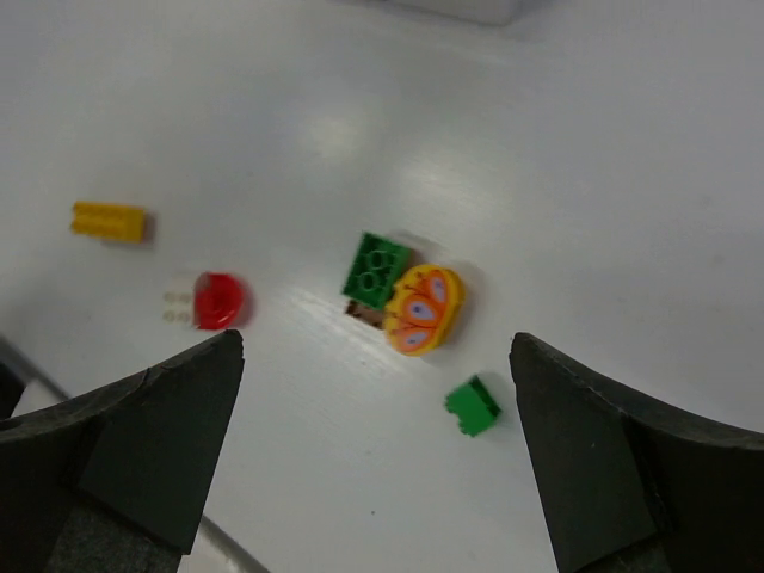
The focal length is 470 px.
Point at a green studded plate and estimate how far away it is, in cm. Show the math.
Location: (380, 269)
Endpoints: (364, 305), (391, 238)
Apparent size = √((391 − 364)² + (305 − 238)²) = 72 px
True size ≈ 4.9 cm
Distance from the camera = focal length × true size / apparent size = 470 × 4.9 / 72 = 32.0 cm
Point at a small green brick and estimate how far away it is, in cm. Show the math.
Location: (474, 405)
Endpoints: (458, 386), (487, 429)
Apparent size = √((487 − 458)² + (429 − 386)²) = 52 px
True size ≈ 3.2 cm
Distance from the camera = focal length × true size / apparent size = 470 × 3.2 / 52 = 28.9 cm
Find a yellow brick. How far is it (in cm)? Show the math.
Location: (109, 220)
Endpoints: (74, 217), (143, 225)
Apparent size = √((143 − 74)² + (225 − 217)²) = 69 px
True size ≈ 6.4 cm
Distance from the camera = focal length × true size / apparent size = 470 × 6.4 / 69 = 43.6 cm
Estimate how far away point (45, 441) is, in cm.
6.7
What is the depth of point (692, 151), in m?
0.29
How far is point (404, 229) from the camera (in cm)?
34.8
